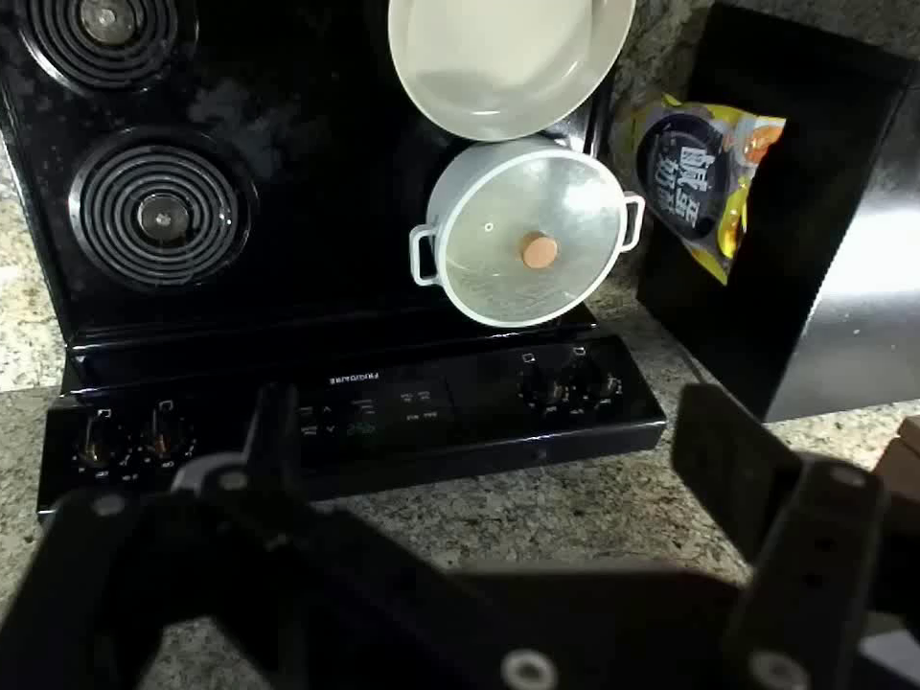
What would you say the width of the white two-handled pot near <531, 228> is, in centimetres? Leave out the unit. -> 24
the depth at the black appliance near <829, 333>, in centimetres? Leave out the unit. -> 85
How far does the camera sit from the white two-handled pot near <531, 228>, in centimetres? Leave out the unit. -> 87
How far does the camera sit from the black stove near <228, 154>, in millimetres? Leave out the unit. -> 831
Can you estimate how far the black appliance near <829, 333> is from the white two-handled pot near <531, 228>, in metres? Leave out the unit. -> 0.38
